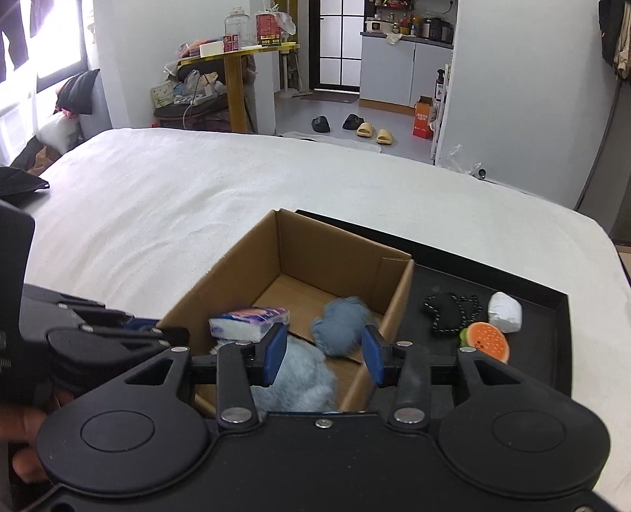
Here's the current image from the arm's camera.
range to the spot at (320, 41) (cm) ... 256.5
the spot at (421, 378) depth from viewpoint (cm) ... 7.2
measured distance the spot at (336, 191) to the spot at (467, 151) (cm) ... 118.7
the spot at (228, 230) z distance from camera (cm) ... 46.3
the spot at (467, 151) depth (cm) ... 135.7
